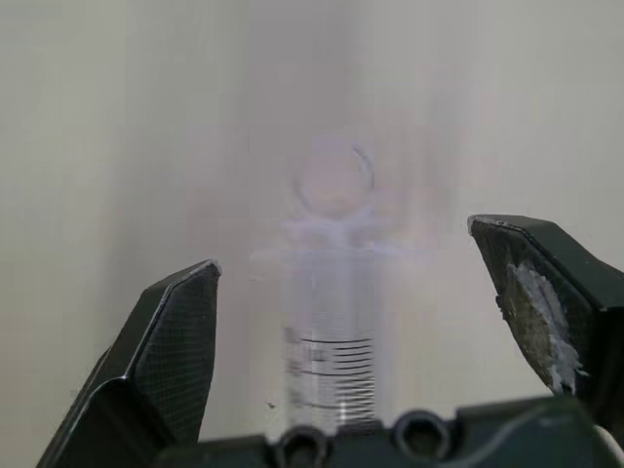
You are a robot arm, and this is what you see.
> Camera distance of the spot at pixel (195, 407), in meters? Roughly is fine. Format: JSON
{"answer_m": 0.07}
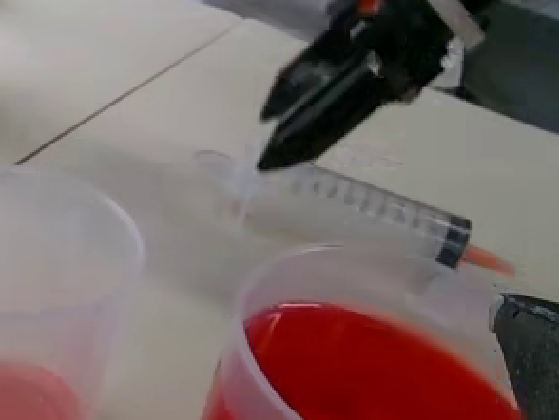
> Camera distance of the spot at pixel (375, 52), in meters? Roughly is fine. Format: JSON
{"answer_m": 0.38}
